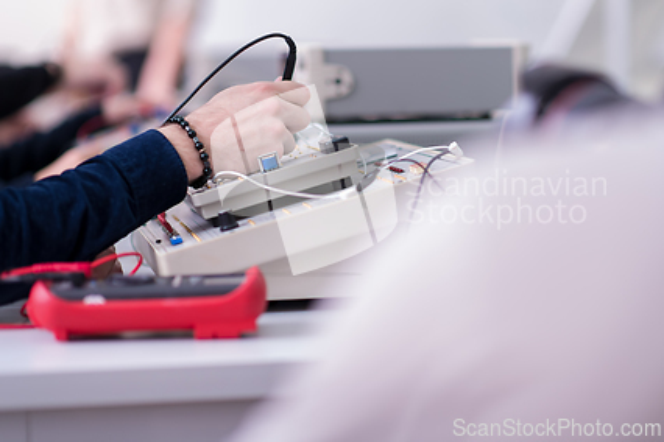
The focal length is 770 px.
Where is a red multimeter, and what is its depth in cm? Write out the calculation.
Location: (148, 305)
Edges: (27, 308), (267, 302)
Size in pixels = sqrt((267 - 27)^2 + (308 - 302)^2) = 240 px
Actual size ≈ 18.2 cm
Distance from the camera = focal length * actual size / size in pixels = 770 * 18.2 / 240 = 58.4 cm
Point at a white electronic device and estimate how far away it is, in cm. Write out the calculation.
Location: (295, 221)
Edges: (148, 262), (469, 162)
Size in pixels = sqrt((469 - 148)^2 + (262 - 162)^2) = 336 px
Actual size ≈ 28.9 cm
Distance from the camera = focal length * actual size / size in pixels = 770 * 28.9 / 336 = 66.2 cm
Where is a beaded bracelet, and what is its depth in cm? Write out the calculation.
Location: (200, 150)
Edges: (178, 115), (206, 181)
Size in pixels = sqrt((206 - 178)^2 + (181 - 115)^2) = 72 px
Actual size ≈ 6.3 cm
Distance from the camera = focal length * actual size / size in pixels = 770 * 6.3 / 72 = 67.4 cm
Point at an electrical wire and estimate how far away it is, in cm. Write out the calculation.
Location: (278, 190)
Edges: (215, 175), (353, 189)
Size in pixels = sqrt((353 - 215)^2 + (189 - 175)^2) = 139 px
Actual size ≈ 12.1 cm
Distance from the camera = focal length * actual size / size in pixels = 770 * 12.1 / 139 = 67.0 cm
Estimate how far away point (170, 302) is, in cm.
57.8
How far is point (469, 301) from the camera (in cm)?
43.0
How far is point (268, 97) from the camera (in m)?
0.715
